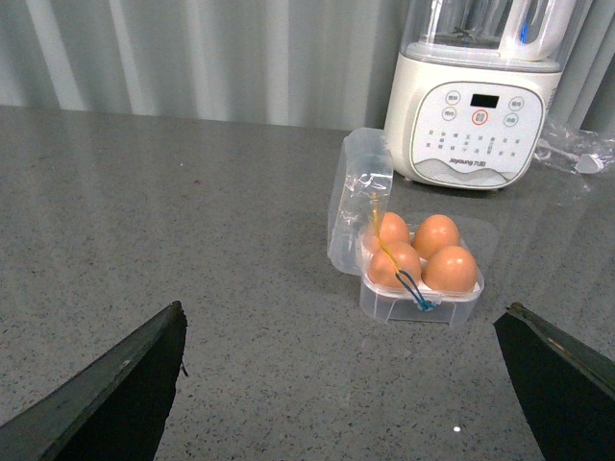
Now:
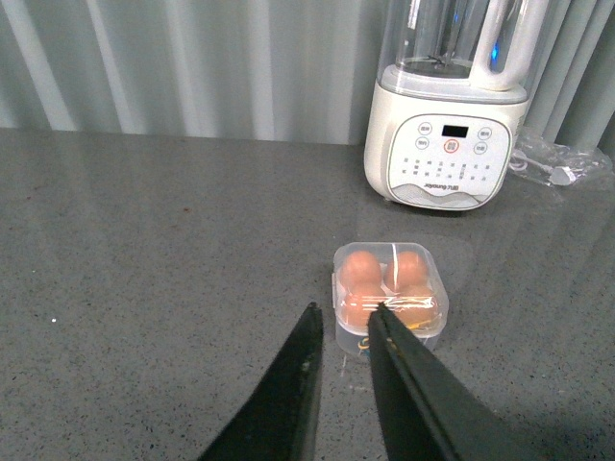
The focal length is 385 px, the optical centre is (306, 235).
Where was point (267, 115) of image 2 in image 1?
[282, 98]
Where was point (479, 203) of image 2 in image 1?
[506, 181]
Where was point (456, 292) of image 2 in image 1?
[487, 266]
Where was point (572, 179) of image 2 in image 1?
[600, 166]
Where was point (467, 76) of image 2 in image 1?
[496, 47]
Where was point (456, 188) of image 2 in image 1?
[483, 164]
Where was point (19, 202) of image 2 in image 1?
[23, 169]
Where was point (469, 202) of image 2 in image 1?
[496, 179]
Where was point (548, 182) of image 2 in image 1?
[574, 171]
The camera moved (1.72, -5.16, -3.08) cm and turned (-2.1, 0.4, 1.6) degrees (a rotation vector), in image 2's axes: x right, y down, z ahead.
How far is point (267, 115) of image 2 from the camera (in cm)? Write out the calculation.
Match in image 1: (282, 98)
Lens distortion: small
Without the rotation = (282, 98) rotated by (2.1, -0.4, -1.6) degrees = (275, 83)
Disparity in y = 83 - 115 = -32 px
Pixels from centre = 83 - 235 = -152 px
Depth = (focal length * move down - pixels from centre * move ahead) / disparity = (385 * (-5.16) - (-152) * (-3.08)) / (-32) = (-1986.6 - 468.16) / (-32) = -2454.76 / (-32) = 76.7 cm
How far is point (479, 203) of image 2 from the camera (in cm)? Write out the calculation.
Match in image 1: (506, 181)
Lens distortion: small
Without the rotation = (506, 181) rotated by (2.1, -0.4, -1.6) degrees = (502, 161)
Disparity in y = 161 - 203 = -42 px
Pixels from centre = 161 - 235 = -74 px
Depth = (focal length * move down - pixels from centre * move ahead) / disparity = (385 * (-5.16) - (-74) * (-3.08)) / (-42) = (-1986.6 - 227.92) / (-42) = -2214.52 / (-42) = 52.7 cm
